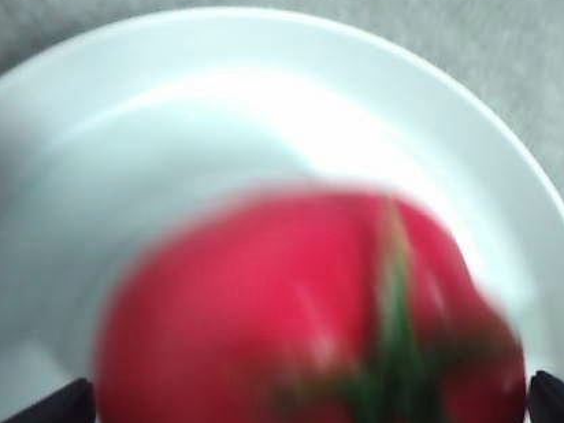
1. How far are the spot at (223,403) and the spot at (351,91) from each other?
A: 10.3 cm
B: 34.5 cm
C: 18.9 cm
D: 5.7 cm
A
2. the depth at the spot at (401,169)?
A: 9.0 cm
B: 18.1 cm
B
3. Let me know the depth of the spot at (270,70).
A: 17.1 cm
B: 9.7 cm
A
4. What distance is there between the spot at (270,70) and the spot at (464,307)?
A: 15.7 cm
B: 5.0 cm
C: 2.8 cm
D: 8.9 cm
D
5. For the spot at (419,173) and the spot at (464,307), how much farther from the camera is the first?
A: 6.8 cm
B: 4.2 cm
A
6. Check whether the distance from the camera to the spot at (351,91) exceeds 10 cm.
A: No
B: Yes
B
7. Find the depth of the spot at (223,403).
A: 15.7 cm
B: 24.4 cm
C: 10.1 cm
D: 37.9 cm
C
